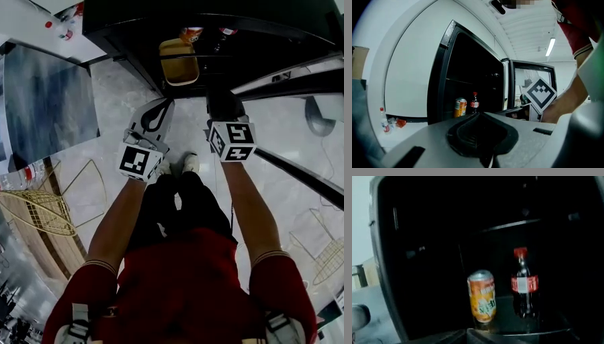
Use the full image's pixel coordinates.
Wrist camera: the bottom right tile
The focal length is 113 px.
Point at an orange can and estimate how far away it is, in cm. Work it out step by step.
Position in the image: (481, 296)
Opposite edges: (469, 299), (495, 296)
Apparent span = sqrt((495 - 469)**2 + (299 - 296)**2) = 26 px
Real span ~ 6.3 cm
Distance = focal length * real span / apparent span = 113 * 6.3 / 26 = 27.4 cm
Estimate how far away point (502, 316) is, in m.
0.29
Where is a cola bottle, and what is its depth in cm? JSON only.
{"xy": [523, 283], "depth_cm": 22.5}
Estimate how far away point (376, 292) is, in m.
0.59
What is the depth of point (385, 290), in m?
0.19
